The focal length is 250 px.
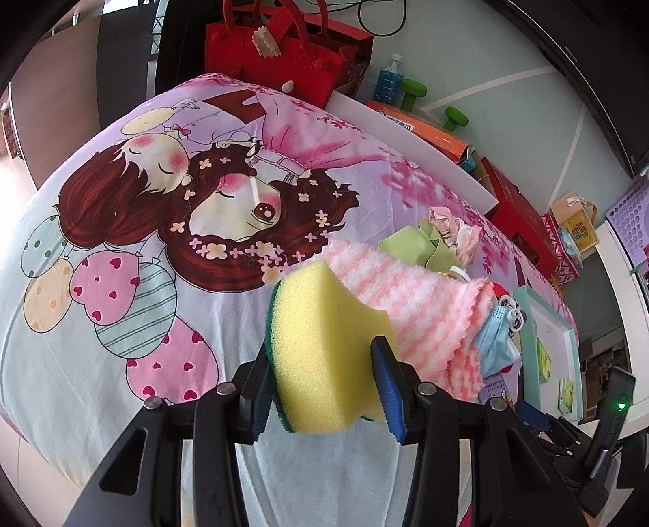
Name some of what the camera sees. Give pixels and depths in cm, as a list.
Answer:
- pink-and-white fluffy cloth (410, 308): 19.1 cm
- bed sheet (122, 195): 16.0 cm
- yellow sponge (325, 345): 8.8 cm
- blue face mask (497, 341): 18.6 cm

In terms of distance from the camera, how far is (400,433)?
0.063 metres

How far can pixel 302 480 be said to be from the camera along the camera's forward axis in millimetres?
128

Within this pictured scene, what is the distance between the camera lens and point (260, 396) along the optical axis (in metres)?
0.074

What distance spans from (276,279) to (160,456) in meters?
0.155

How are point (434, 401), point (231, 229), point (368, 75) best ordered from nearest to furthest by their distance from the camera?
point (434, 401) → point (231, 229) → point (368, 75)

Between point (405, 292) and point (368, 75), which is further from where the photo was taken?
point (368, 75)

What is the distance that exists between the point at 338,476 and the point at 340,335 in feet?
0.409

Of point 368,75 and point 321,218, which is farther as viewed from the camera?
point 368,75

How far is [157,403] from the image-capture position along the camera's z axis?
0.202ft

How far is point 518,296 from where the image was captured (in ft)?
1.073

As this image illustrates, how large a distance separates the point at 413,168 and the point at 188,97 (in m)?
0.377

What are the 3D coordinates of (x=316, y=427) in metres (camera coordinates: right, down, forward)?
(-0.003, 0.058, 0.086)

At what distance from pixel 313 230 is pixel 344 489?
22.1 centimetres

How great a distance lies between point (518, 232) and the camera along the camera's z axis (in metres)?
0.497

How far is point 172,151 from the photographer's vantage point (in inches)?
7.66

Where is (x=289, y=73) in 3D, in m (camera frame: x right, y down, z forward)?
(-0.064, -0.384, 0.346)

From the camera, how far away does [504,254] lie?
1.283 feet
